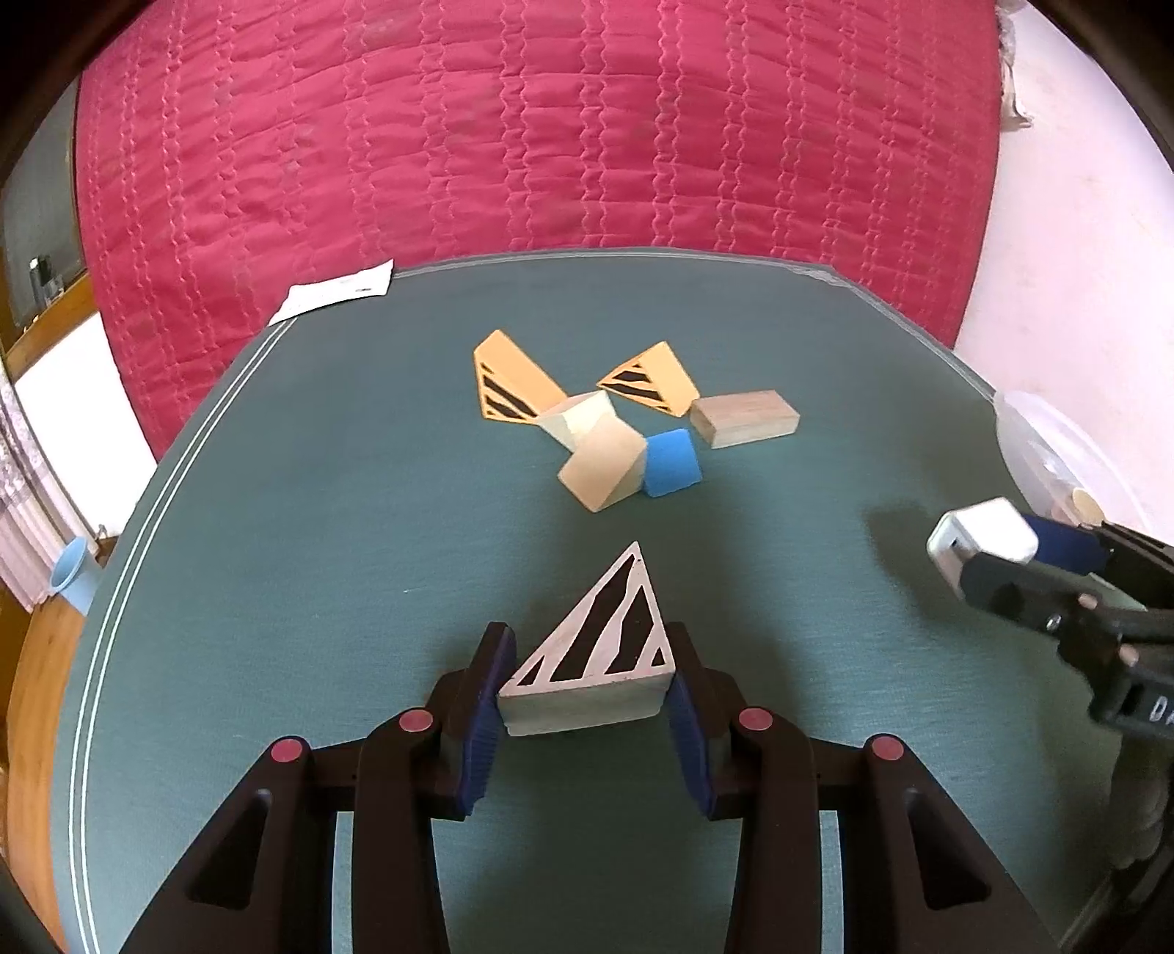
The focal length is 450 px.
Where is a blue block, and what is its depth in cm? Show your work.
Location: (670, 468)
Edges: (658, 434), (675, 490)
Span in the image = sqrt((675 - 658)^2 + (490 - 434)^2) = 59 px
Physical span ≈ 2.8 cm
Depth = focal length * physical span / span in the image = 450 * 2.8 / 59 = 21.4 cm
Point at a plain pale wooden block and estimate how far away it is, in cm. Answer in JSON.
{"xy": [756, 415], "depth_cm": 23.2}
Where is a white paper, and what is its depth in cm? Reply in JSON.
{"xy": [368, 282], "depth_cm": 42.8}
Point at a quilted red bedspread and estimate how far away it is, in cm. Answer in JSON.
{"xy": [467, 166], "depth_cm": 43.0}
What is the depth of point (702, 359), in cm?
30.4
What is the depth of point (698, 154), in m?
0.464
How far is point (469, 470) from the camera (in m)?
0.217
